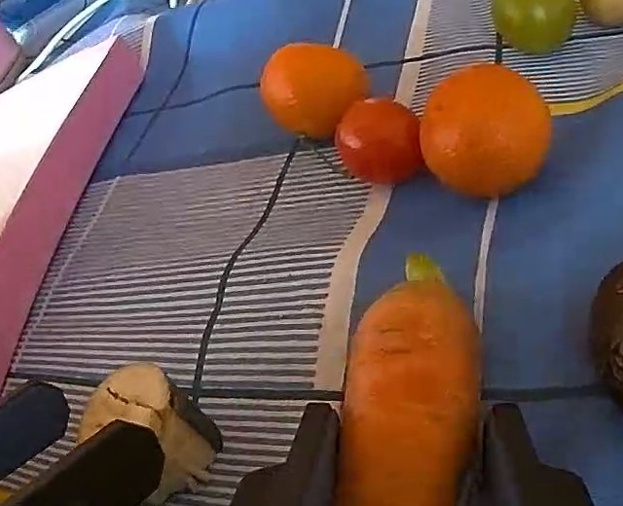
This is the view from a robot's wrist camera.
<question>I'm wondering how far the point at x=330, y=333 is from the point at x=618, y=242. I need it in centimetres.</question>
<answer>8.1 centimetres</answer>
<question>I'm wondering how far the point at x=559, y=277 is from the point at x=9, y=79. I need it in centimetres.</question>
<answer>48.4 centimetres</answer>
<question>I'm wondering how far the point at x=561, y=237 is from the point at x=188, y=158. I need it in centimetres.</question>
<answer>16.5 centimetres</answer>
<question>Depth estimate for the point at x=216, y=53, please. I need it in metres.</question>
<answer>0.310 metres</answer>
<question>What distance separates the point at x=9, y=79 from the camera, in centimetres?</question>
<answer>46.0 centimetres</answer>
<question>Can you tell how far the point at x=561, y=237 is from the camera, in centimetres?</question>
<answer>14.9 centimetres</answer>
